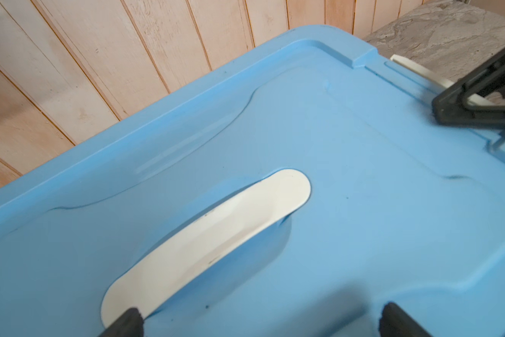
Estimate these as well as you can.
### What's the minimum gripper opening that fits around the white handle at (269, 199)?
2.3 cm.

